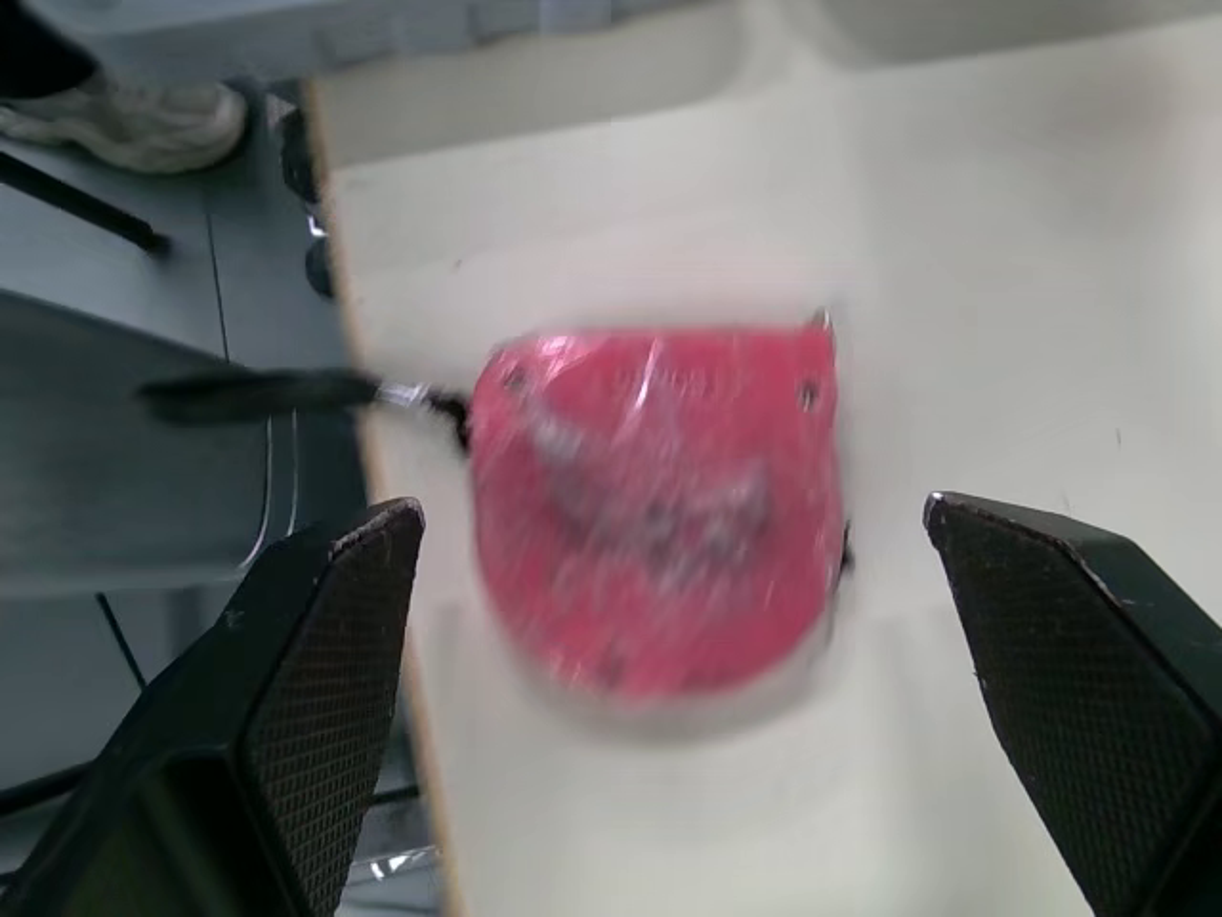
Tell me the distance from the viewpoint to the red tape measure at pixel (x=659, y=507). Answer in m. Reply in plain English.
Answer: In camera coordinates, the red tape measure at pixel (x=659, y=507) has a depth of 0.110 m.
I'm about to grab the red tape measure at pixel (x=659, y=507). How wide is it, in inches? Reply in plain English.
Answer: Width-wise, the red tape measure at pixel (x=659, y=507) comes in at 2.2 in.
